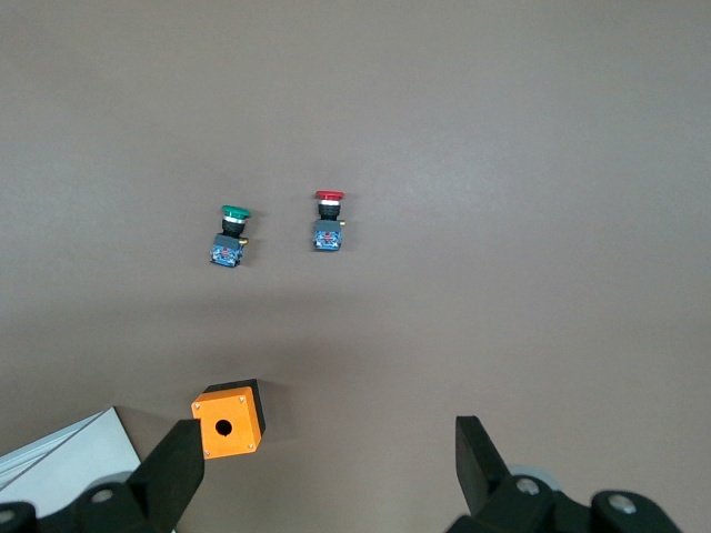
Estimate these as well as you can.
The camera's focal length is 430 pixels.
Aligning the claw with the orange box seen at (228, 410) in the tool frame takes 15.4 centimeters to the left and 17.0 centimeters down.
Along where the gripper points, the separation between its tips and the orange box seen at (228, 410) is 37.7 centimeters.
